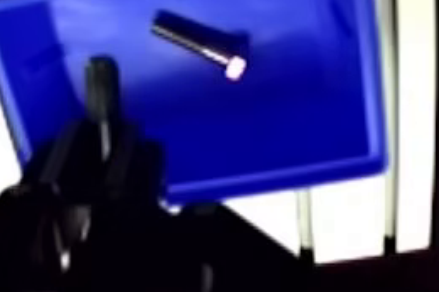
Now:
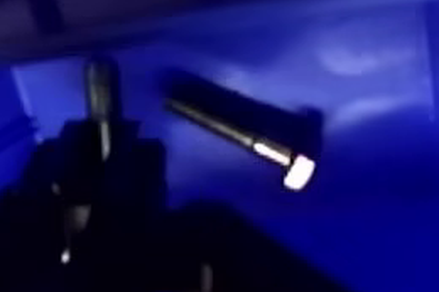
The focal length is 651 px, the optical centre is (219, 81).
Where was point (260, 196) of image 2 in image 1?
[211, 89]
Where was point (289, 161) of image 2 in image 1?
[228, 60]
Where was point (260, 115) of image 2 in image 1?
[210, 35]
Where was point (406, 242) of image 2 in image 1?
[303, 108]
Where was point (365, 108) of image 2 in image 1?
[275, 30]
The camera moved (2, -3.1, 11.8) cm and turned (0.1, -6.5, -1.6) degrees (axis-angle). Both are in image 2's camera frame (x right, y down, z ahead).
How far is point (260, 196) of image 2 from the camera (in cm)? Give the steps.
In image 1: (211, 89)
Lens distortion: small
Corrected for the turn = (211, 89) rotated by (-0.1, 6.5, 1.6) degrees = (285, 91)
Disparity in y = 91 - 196 = -105 px
Pixels from centre = 91 - 81 = 10 px
Depth = (focal length * move down - pixels from centre * move ahead) / disparity = (651 * (-3.1) - 10 * 11.8) / (-105) = (-2018.1 - 118) / (-105) = -2136.1 / (-105) = 20.3 cm
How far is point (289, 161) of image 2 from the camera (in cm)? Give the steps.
In image 1: (228, 60)
Lens distortion: small
Corrected for the turn = (228, 60) rotated by (-0.1, 6.5, 1.6) degrees = (303, 62)
Disparity in y = 62 - 161 = -99 px
Pixels from centre = 62 - 81 = -19 px
Depth = (focal length * move down - pixels from centre * move ahead) / disparity = (651 * (-3.1) - (-19) * 11.8) / (-99) = (-2018.1 - (-224.2)) / (-99) = -1793.9 / (-99) = 18.1 cm
